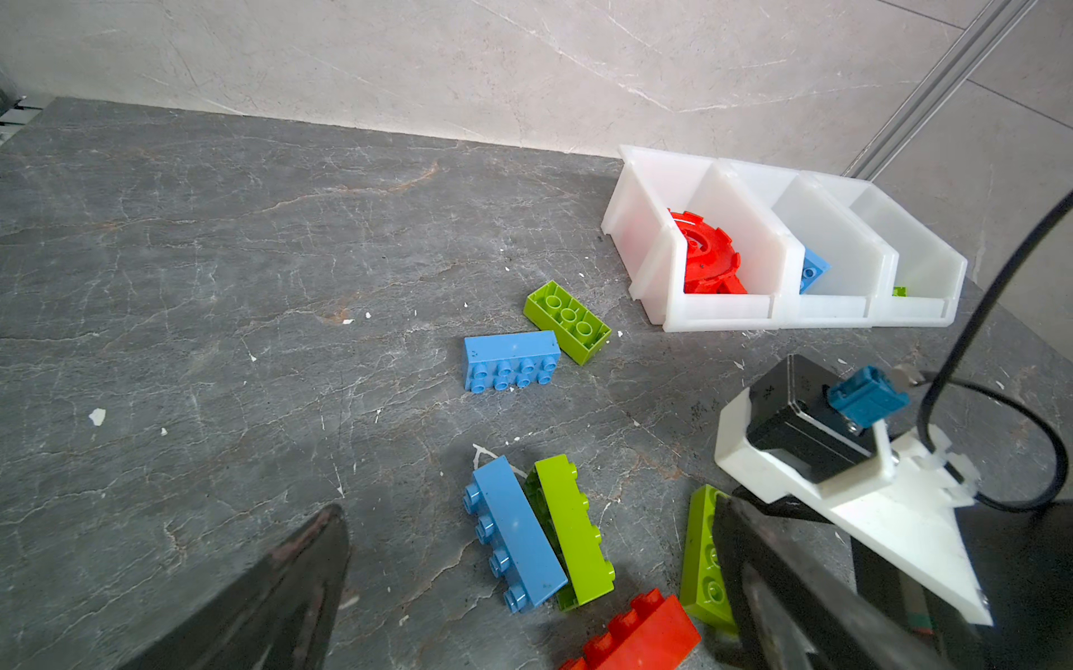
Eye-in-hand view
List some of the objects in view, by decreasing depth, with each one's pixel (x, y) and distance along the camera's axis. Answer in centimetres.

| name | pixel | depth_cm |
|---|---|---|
| white plastic bin | [816, 249] | 41.4 |
| blue toy brick | [814, 266] | 35.6 |
| red toy brick | [712, 263] | 34.8 |
| green toy brick | [580, 334] | 28.5 |
| blue toy brick | [498, 362] | 24.4 |
| green toy brick | [554, 494] | 19.8 |
| green toy brick | [703, 594] | 19.6 |
| blue toy brick | [523, 555] | 17.8 |
| red toy brick | [657, 633] | 17.0 |

